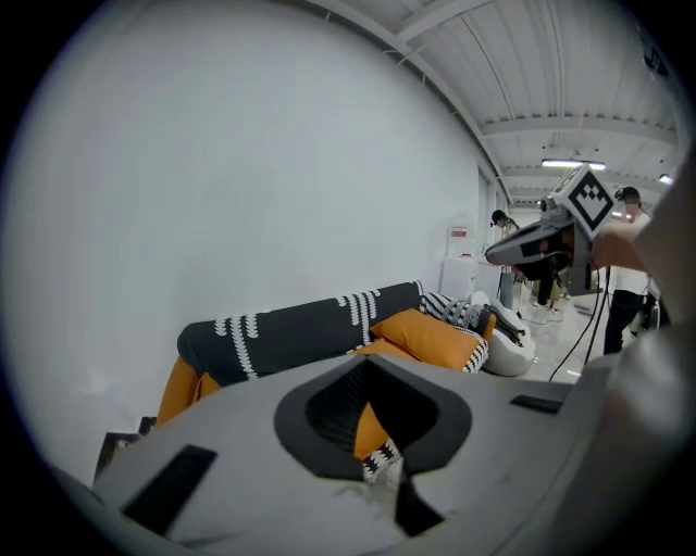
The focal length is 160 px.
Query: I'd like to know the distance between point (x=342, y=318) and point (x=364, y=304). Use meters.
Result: ~0.171 meters
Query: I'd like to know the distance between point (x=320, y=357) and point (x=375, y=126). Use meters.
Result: ~1.435 meters
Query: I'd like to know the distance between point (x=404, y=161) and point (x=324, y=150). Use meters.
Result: ~0.642 meters
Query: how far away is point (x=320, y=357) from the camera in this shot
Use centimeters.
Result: ~77.7 centimeters
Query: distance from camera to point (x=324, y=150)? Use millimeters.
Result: ~713 millimeters
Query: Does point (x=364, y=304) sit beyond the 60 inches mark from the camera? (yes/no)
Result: no
